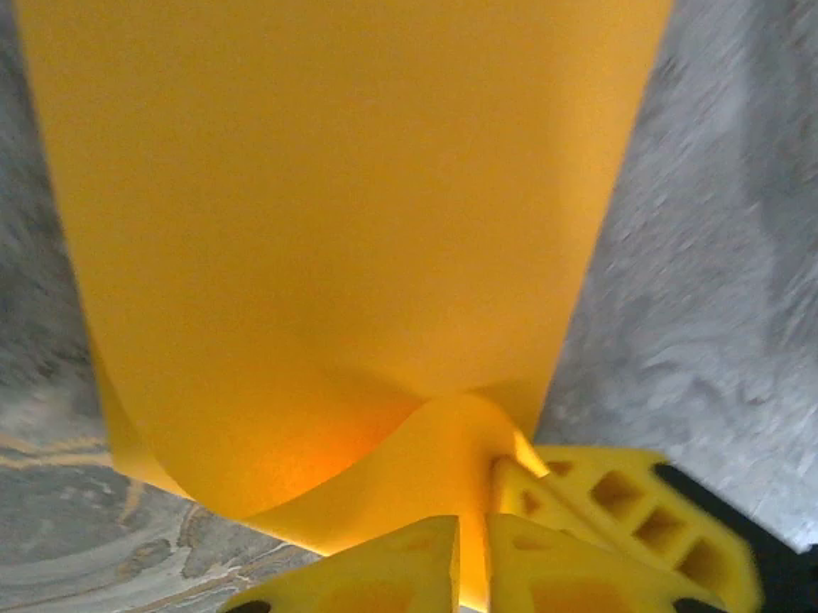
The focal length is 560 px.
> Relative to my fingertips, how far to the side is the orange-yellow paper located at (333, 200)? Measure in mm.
For the orange-yellow paper located at (333, 200): 22mm to the left.
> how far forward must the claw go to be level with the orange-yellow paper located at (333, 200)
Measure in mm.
I'd say 19mm.
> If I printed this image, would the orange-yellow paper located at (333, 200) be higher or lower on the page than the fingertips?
The orange-yellow paper located at (333, 200) is higher in the image.
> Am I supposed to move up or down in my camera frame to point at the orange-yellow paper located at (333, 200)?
The answer is up.
